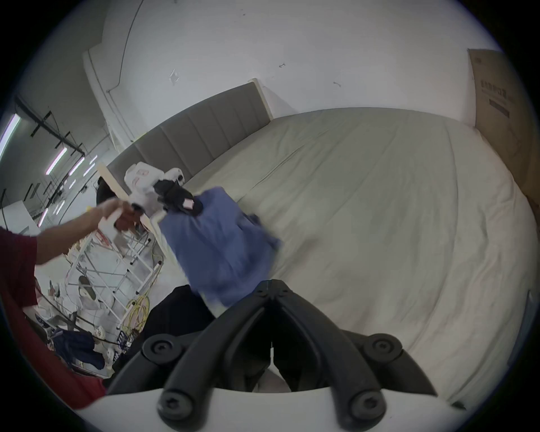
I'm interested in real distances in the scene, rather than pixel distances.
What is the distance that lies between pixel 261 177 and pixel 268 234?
0.233 meters

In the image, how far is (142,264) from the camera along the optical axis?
4.051 ft

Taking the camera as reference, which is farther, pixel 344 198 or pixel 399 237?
pixel 344 198

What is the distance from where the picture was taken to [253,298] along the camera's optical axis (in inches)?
3.31

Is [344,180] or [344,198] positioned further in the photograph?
[344,180]

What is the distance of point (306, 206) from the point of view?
0.319 meters

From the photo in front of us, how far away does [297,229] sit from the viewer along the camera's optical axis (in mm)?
288

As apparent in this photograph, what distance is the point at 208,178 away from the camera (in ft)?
2.165

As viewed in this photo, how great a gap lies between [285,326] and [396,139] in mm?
587

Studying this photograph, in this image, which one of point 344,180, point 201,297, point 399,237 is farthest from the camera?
point 344,180

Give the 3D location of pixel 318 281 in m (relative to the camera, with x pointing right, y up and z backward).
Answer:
(0.069, -0.093, -0.208)

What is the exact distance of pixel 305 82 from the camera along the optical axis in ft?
2.621

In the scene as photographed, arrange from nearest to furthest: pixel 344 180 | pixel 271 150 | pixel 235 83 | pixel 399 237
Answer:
pixel 399 237 < pixel 344 180 < pixel 271 150 < pixel 235 83

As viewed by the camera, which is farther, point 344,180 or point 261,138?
point 261,138

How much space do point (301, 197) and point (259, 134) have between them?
2.363 ft

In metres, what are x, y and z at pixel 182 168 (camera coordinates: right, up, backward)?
(-0.458, 0.252, -0.738)

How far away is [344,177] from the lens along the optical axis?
336 mm

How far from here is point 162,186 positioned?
1.033ft

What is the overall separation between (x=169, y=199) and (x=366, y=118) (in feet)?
2.685

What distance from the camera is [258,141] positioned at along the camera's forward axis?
76.4 centimetres

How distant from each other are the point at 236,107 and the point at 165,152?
552mm

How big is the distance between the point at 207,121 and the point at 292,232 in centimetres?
84.6

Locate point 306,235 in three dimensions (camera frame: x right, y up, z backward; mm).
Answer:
(64, -34, -271)
